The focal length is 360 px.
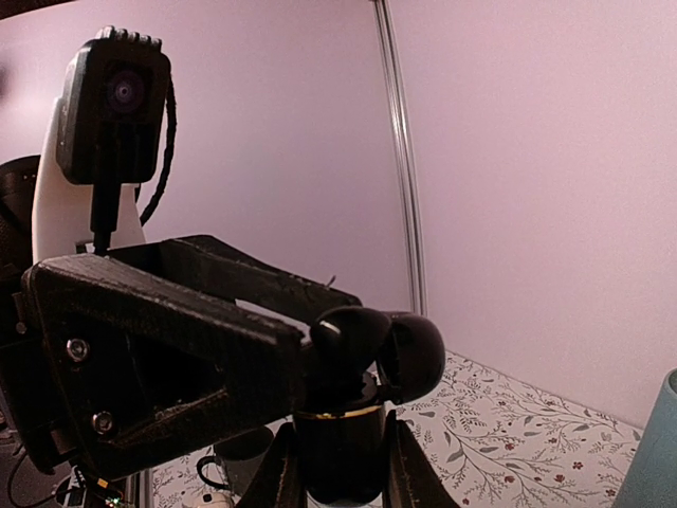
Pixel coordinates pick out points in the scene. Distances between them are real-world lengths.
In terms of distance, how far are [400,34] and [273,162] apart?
0.470 meters

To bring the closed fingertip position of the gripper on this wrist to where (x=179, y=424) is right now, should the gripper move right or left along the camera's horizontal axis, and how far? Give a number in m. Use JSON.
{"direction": "left", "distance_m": 0.037}

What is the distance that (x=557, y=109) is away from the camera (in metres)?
0.488

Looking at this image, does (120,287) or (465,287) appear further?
(465,287)

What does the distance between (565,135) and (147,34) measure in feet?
2.709

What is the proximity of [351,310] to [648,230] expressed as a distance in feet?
1.776

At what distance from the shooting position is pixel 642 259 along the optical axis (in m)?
0.399

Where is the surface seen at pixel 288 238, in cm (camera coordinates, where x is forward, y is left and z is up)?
(77.1, 11.1, 2.9)

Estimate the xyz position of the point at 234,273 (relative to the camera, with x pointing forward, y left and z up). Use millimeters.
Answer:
(101, 31, -6)

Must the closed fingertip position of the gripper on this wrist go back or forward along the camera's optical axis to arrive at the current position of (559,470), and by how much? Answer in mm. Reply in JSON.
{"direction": "forward", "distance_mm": 291}

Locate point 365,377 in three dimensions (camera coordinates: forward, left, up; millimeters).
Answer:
(79, -6, -29)

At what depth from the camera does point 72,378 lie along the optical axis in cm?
7.2

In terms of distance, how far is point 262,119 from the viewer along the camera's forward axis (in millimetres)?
721

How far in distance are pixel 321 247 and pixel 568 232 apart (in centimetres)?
51.3

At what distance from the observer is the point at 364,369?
7.4cm

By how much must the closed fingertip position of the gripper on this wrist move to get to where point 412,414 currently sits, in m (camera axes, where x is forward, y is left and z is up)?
(0.522, -0.133, -0.250)

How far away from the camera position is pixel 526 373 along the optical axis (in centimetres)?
63.8

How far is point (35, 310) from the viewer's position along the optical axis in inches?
2.89

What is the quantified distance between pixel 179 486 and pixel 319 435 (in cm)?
56.7

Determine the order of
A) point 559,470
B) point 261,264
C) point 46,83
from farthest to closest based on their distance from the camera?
point 46,83 > point 559,470 > point 261,264

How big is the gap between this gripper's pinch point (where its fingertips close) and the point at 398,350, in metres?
0.037

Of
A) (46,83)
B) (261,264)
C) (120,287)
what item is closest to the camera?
(120,287)

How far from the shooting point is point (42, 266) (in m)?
0.071

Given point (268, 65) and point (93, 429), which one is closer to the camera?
point (93, 429)

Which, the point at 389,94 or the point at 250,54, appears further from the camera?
the point at 389,94

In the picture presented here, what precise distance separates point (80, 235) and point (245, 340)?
96mm

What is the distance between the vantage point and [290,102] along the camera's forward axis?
29.25 inches
